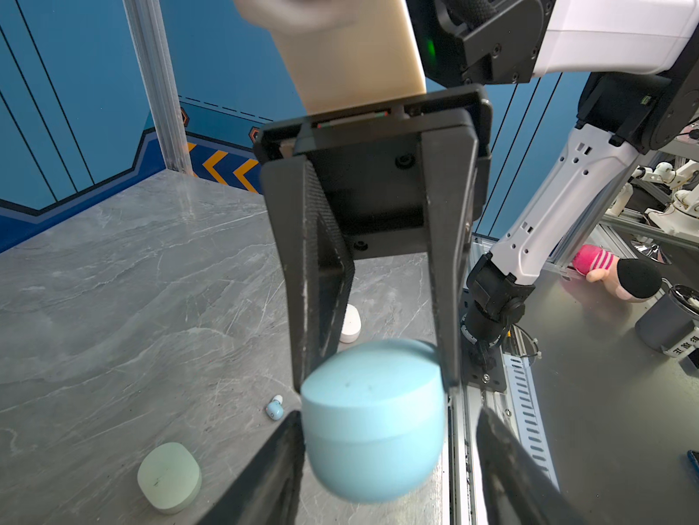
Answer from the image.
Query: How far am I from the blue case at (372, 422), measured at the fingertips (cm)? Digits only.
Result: 3.1
